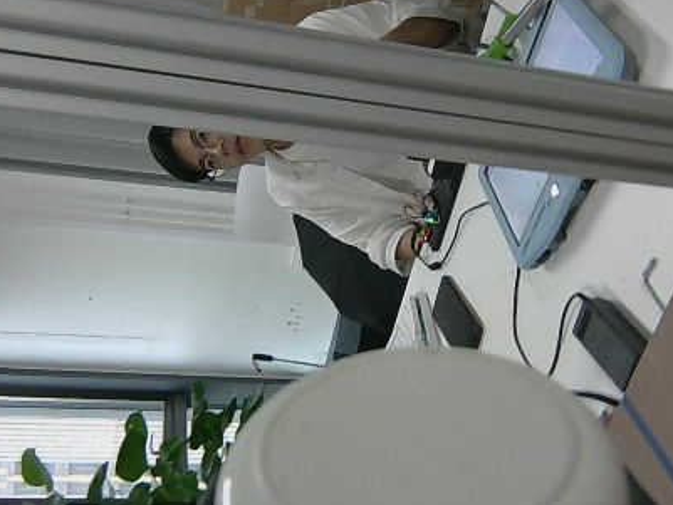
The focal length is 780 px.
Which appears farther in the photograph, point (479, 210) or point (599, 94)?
point (479, 210)

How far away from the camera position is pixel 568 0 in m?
0.86

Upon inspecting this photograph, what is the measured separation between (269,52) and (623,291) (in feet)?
1.67

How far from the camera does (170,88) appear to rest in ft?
1.39

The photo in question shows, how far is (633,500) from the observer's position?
0.463 ft

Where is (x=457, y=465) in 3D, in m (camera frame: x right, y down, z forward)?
(0.018, 0.031, 0.115)

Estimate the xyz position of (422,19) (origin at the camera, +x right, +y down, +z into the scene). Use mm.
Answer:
(165, -451, 1476)

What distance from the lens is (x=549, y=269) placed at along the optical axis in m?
0.93

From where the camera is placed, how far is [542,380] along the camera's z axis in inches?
5.16

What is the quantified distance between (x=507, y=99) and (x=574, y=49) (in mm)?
431

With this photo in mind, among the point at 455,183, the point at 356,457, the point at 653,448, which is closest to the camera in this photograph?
the point at 356,457

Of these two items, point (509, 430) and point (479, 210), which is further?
point (479, 210)

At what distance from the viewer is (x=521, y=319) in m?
0.98

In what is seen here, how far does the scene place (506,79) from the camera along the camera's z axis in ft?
1.51

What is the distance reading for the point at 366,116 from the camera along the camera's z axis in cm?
45.2

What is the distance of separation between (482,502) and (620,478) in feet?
0.08

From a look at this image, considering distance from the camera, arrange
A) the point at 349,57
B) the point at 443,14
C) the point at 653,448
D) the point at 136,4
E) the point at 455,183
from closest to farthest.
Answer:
the point at 136,4, the point at 349,57, the point at 653,448, the point at 455,183, the point at 443,14

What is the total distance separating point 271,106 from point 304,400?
328 millimetres

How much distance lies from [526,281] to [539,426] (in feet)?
2.91

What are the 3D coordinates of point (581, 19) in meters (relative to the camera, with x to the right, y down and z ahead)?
(0.269, -0.256, 0.832)

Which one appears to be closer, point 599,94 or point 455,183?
point 599,94

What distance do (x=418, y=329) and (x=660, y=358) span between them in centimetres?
66.6

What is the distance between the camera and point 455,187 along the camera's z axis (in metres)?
1.21
